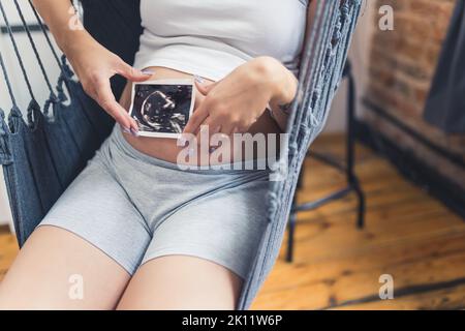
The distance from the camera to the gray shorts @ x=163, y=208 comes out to 112.6 cm.
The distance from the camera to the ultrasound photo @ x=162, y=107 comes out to 116.2 cm.
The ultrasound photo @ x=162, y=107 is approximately 9.7 cm in width.
